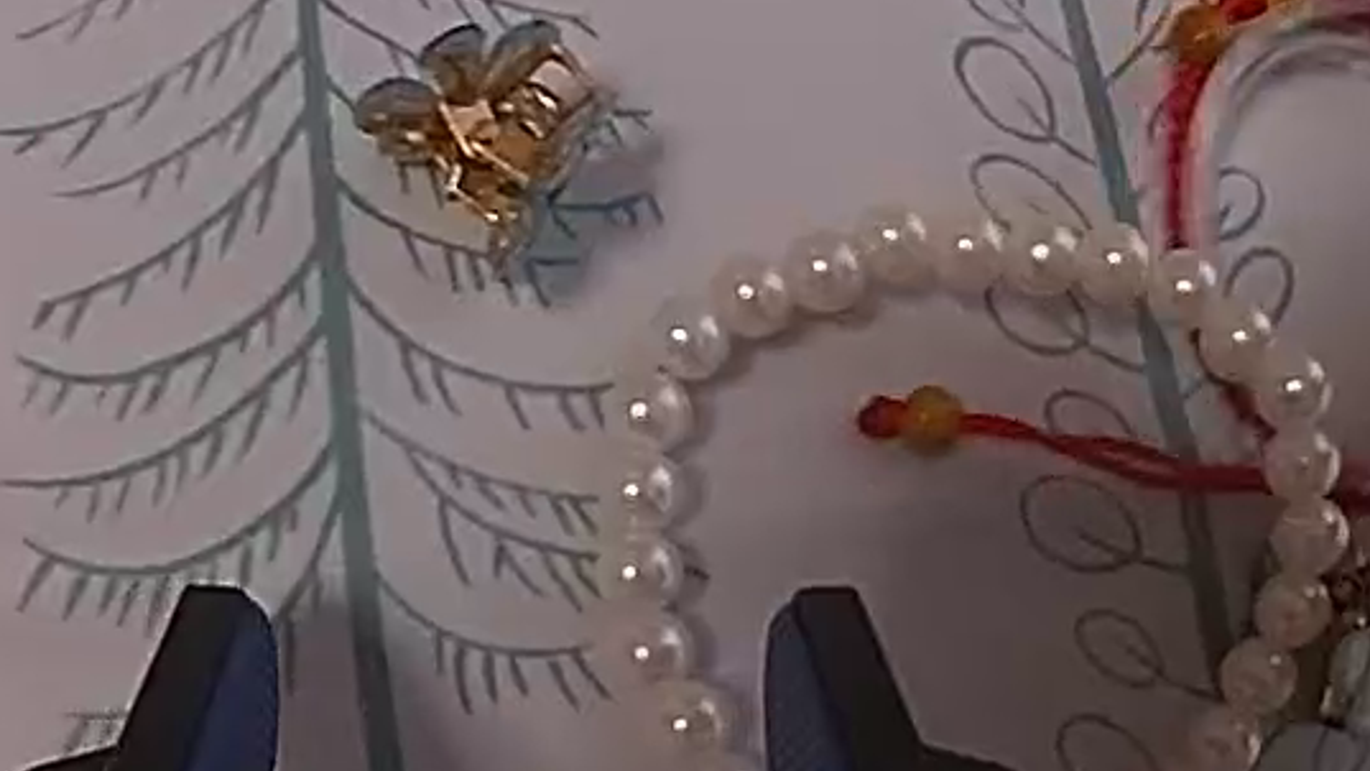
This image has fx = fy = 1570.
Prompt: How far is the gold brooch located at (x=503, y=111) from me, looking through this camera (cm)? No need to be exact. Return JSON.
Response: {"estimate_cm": 14}

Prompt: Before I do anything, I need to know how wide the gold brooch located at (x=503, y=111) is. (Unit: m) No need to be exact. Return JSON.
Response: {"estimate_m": 0.02}

